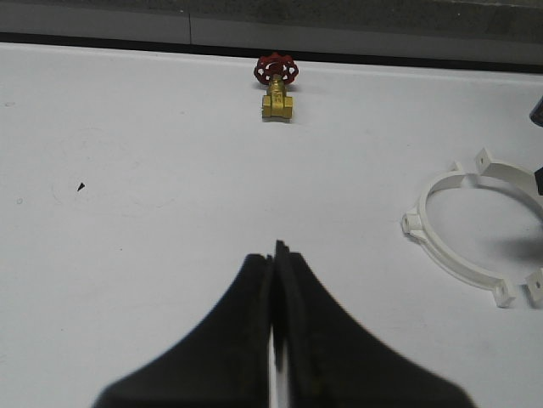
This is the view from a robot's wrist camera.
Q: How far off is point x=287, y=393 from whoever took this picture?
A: 7.7 cm.
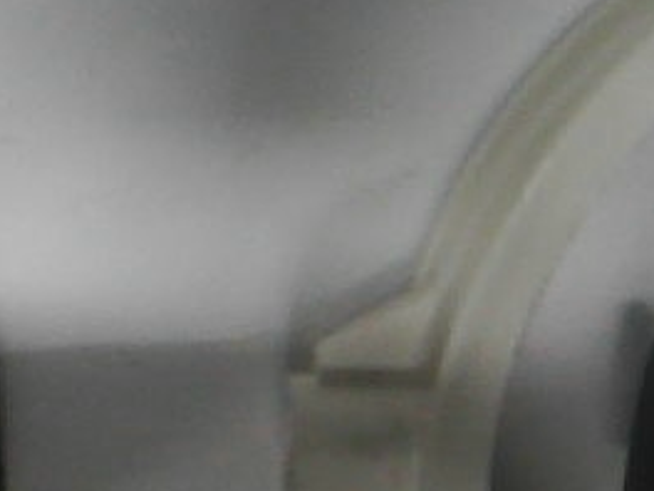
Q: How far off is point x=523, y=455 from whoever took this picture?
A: 13.7 cm.
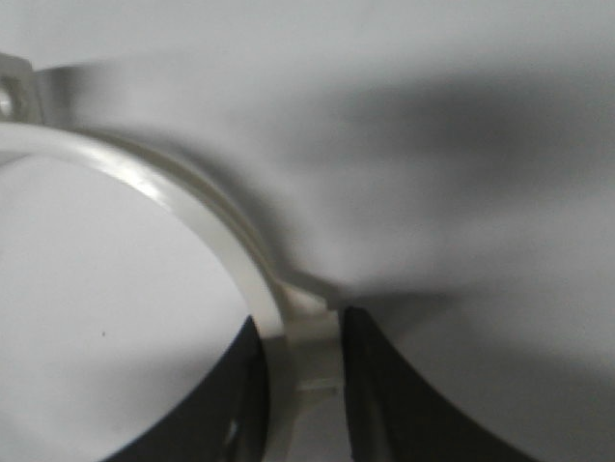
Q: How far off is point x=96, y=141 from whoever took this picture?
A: 10.2 cm.
